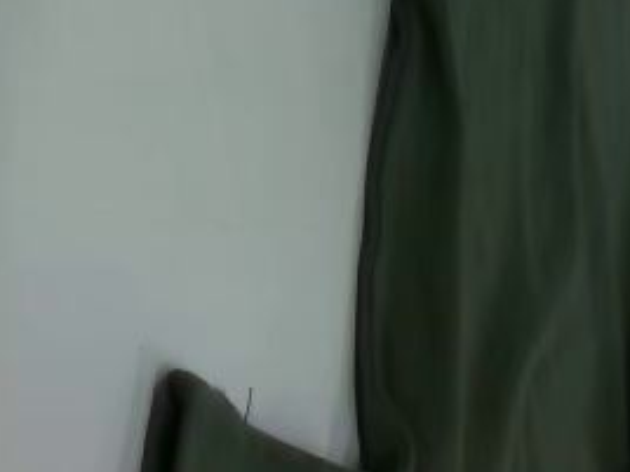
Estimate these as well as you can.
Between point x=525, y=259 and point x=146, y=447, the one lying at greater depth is point x=525, y=259.
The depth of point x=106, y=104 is 220 mm.
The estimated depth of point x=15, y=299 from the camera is 192 mm.
